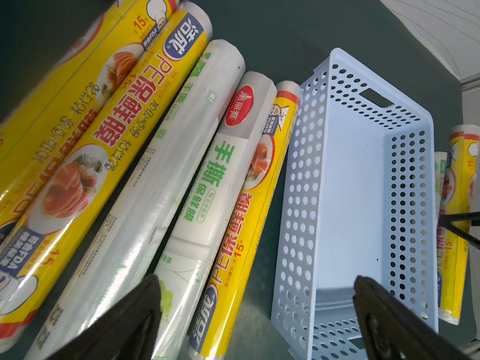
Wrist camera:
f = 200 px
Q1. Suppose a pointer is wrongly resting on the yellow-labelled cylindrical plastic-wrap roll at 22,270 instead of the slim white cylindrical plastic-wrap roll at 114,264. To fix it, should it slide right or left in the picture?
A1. right

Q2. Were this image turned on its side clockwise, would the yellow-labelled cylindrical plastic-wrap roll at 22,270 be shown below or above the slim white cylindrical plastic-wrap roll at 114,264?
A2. above

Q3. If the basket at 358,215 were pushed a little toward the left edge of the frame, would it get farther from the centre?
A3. no

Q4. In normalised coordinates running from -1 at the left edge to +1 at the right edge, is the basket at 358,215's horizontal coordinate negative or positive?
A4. positive

